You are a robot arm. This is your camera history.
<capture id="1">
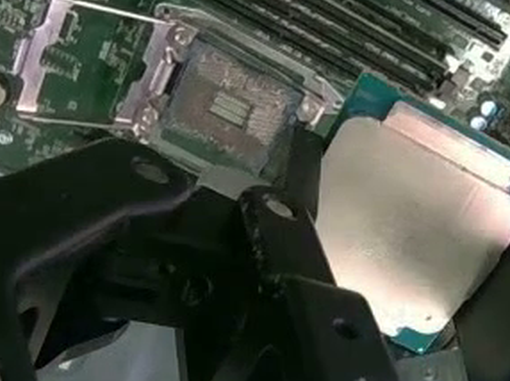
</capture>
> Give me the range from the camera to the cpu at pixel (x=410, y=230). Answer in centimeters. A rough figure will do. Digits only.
14
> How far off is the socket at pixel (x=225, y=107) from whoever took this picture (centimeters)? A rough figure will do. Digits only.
37
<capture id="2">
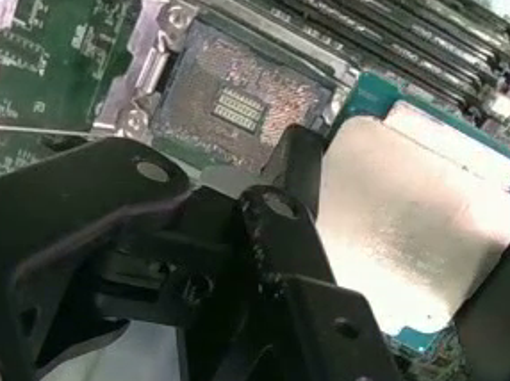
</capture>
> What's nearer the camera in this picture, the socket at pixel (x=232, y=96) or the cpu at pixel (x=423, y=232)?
cpu
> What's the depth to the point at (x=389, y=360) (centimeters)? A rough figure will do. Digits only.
8
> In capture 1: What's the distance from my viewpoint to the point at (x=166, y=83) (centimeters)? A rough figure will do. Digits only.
37
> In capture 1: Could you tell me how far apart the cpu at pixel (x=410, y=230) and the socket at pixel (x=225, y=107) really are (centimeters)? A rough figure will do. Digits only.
24
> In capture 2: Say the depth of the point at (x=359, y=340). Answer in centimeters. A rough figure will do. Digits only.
8
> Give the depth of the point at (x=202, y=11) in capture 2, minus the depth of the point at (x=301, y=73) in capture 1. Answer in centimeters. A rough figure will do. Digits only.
-8
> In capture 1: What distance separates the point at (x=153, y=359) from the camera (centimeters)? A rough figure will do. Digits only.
33
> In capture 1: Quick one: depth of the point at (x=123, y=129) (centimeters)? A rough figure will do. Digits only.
39
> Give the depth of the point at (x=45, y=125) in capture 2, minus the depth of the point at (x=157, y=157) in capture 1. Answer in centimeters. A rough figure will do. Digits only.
20
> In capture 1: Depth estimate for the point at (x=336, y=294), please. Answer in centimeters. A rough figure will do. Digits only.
9
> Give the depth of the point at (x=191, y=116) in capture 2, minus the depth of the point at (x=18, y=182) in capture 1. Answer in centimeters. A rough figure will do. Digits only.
20
